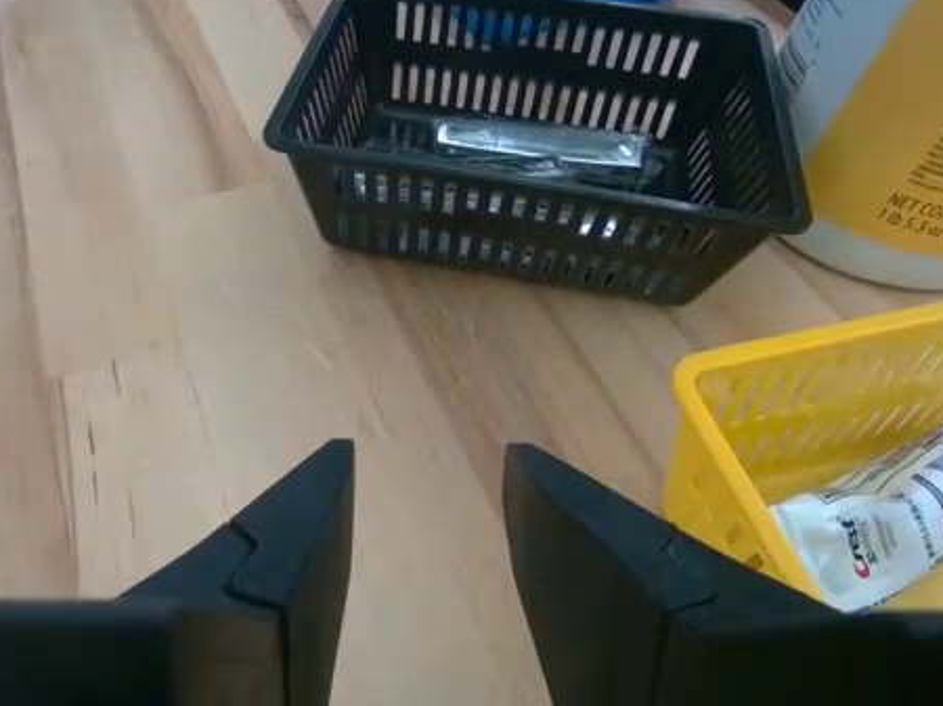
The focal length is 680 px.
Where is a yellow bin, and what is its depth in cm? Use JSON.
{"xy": [805, 401], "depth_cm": 16.9}
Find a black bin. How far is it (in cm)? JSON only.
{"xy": [432, 45], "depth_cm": 27.1}
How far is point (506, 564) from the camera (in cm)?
18.1
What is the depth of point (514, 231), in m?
0.212
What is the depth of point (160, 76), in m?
0.309
